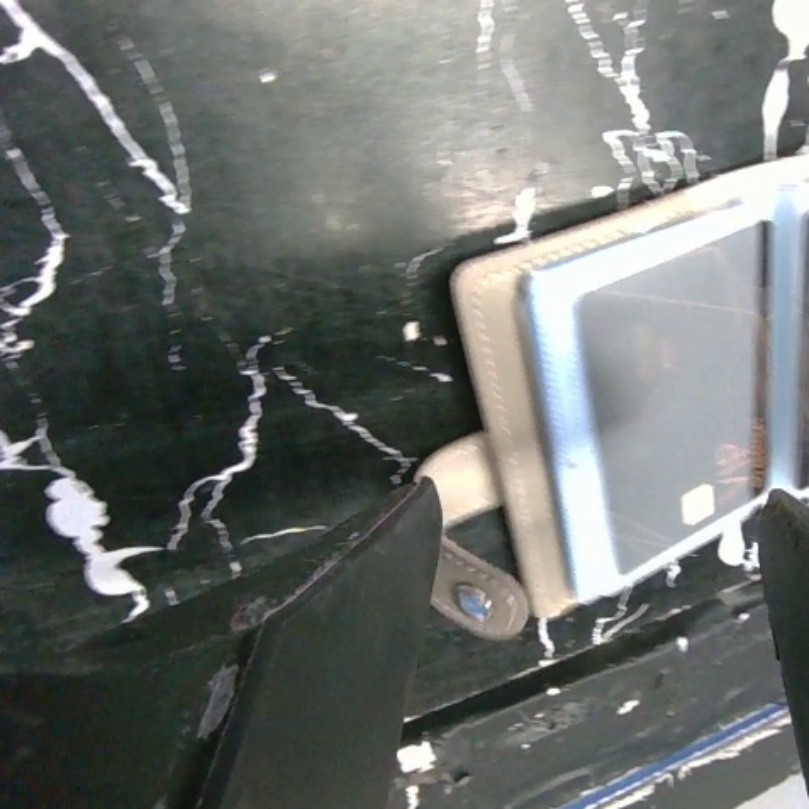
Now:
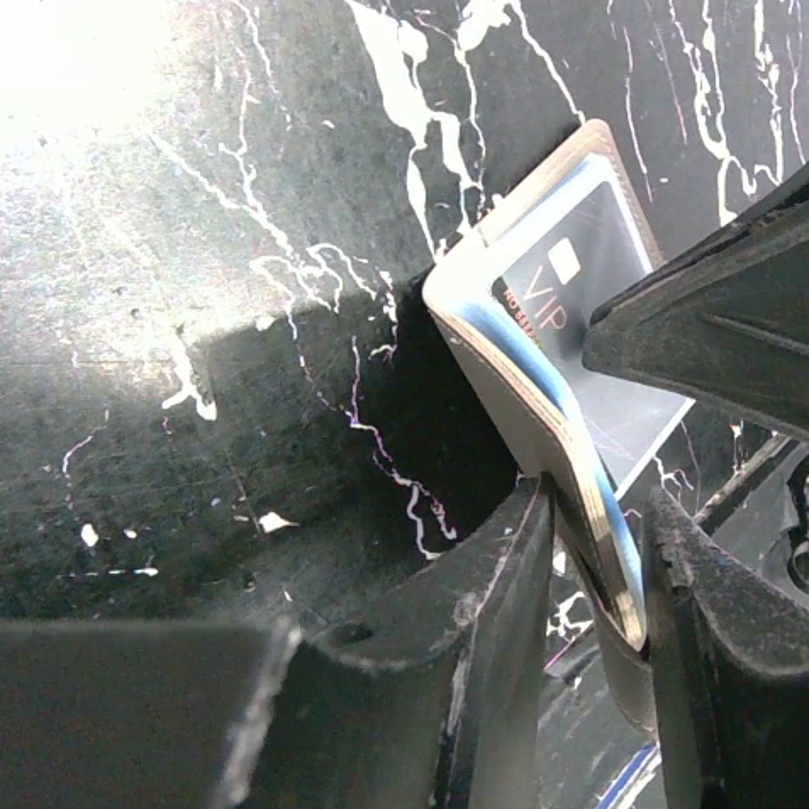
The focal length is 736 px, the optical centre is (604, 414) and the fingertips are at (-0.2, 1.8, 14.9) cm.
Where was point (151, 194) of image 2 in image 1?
[550, 47]
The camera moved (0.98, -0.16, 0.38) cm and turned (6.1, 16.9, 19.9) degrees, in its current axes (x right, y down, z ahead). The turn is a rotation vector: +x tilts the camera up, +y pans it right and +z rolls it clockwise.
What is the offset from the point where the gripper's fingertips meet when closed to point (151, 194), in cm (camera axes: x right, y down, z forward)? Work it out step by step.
Match in image 1: (550, 47)
Lens distortion: small
Without the rotation = (550, 47) rotated by (-6.1, -16.9, -19.9) degrees = (214, 191)
Parallax in x = 214 - 151 = 63 px
Pixels from centre = 214 - 604 = -390 px
Depth = (focal length * move right - pixels from centre * move ahead) / parallax = (736 * 0.98 - (-390) * 0.38) / 63 = (721.28 - (-148.2)) / 63 = 869.48 / 63 = 13.8 cm
Right of the camera = (x - centre x) * depth / focal length = (151 - 604) * 13.8 / 736 = -8.5 cm
Down from the camera = (y - centre y) * depth / focal length = (194 - 414) * 13.8 / 736 = -4.1 cm
Offset = (right, down, depth) - fingertips = (-8.5, -4.1, 13.8) - (-0.2, 1.8, 14.9) = (-8.3, -5.9, -1.1) cm
Between the fingers? no
